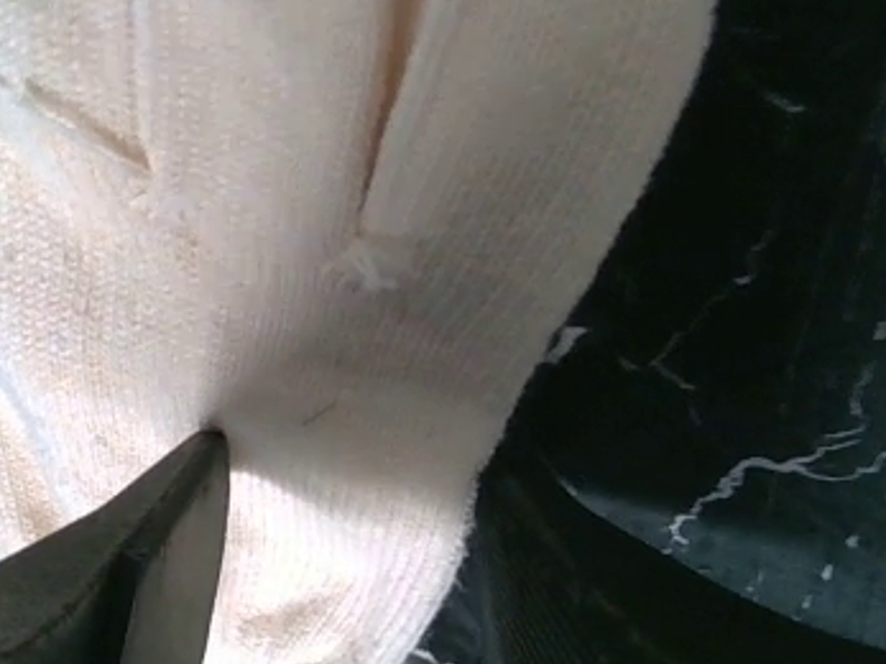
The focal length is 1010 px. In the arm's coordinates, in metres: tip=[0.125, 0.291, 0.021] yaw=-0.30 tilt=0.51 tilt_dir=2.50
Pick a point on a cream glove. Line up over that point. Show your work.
Cream glove: at (167, 151)
Going straight down, the gripper lands at: (347, 454)
Error right in the image ≈ -0.022 m
Error up in the image ≈ 0.048 m
Image right, in the arm's axes = (cos(yaw), sin(yaw)) = (cos(-0.30), sin(-0.30)) = (0.955, -0.296)
Image up, in the arm's axes = (-sin(yaw), cos(yaw)) = (0.296, 0.955)
Move = error right × image right + error up × image up = -0.022 × (0.955, -0.296) + 0.048 × (0.296, 0.955) = (-0.007, 0.052) m
Target = tip + move = (0.125, 0.291) + (-0.007, 0.052) = (0.118, 0.343) m
Length of the move = √((-0.007)² + 0.052²) = 0.052 m
Already lined up (within 0.02 m)? 0.052 ≥ 0.02, so no
